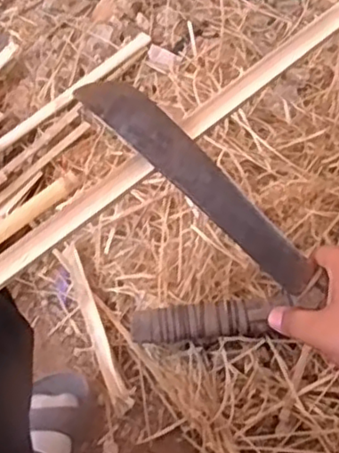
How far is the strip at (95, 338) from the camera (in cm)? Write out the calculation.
Edges: (64, 248), (126, 411)
Actual span: about 23.7 cm
Span in pixels = sqrt((126 - 64)^2 + (411 - 248)^2) = 174 px
Focal length: about 640 px
Depth = focal length * actual span / span in pixels = 640 * 23.7 / 174 = 87.2 cm
